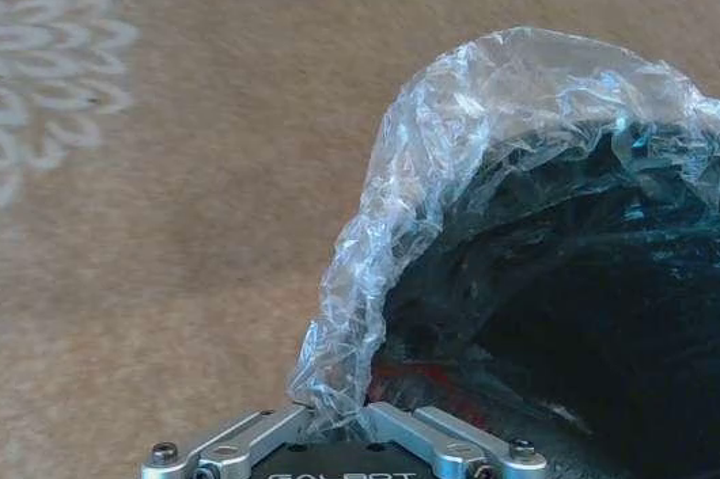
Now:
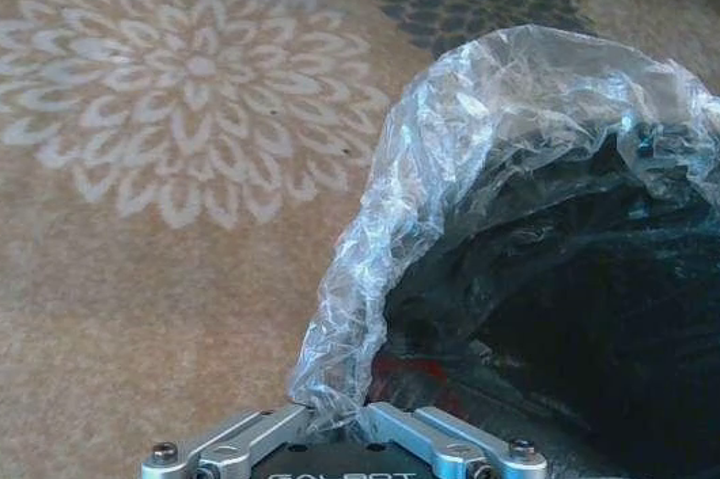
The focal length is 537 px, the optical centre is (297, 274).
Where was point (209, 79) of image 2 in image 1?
out of view
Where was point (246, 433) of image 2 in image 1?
moved
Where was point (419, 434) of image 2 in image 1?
moved
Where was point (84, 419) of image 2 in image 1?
out of view
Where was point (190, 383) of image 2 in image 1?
out of view
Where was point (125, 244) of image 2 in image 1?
out of view
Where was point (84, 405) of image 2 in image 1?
out of view
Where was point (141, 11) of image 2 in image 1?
out of view
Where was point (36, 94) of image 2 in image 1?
out of view
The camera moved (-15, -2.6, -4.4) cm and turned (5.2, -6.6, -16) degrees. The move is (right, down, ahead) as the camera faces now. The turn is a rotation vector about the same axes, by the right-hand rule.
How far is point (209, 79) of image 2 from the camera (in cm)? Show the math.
Same point in image 1: out of view, so can't triangulate
Depth ≈ 61.8 cm
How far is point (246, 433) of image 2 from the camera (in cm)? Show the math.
Same point in image 1: it moved, so can't triangulate
Depth ≈ 16.3 cm
